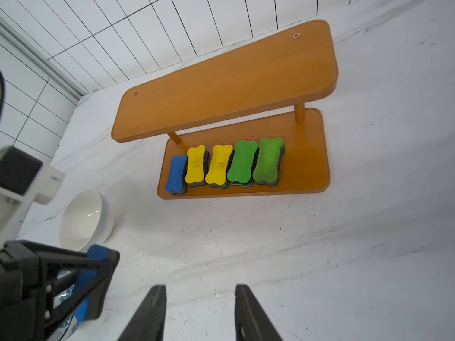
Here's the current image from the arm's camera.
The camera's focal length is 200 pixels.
right shift needed to reach the green eraser at (266, 172)? (Y/N) -> Y
remaining fingertip advance to the green eraser at (266, 172)? -> Close to 21.6 cm.
How far forward must the end effector still travel before its fingertips come level with the blue eraser at (175, 186)? -> 26.7 cm ahead.
Does the blue eraser at (175, 186) lie on the left-hand or right-hand side of the gripper? -> The blue eraser at (175, 186)? left.
